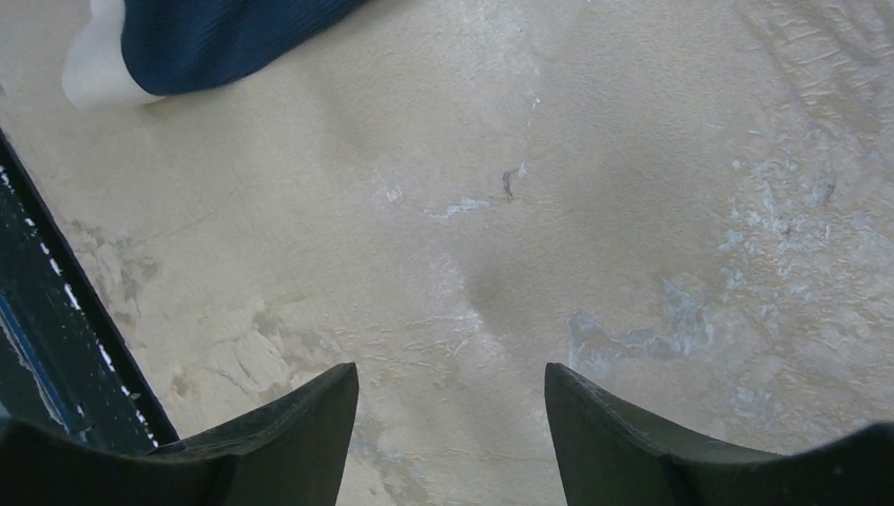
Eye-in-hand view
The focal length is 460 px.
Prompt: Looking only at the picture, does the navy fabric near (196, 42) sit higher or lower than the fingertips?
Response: In the picture, the navy fabric near (196, 42) appears higher than the fingertips.

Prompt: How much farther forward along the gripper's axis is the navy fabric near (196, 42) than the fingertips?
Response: Still 14.4 cm.

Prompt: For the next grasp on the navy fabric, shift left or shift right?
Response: Looks like left.

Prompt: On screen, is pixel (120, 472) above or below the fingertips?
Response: Pixel (120, 472) appears below the fingertips in the shot.

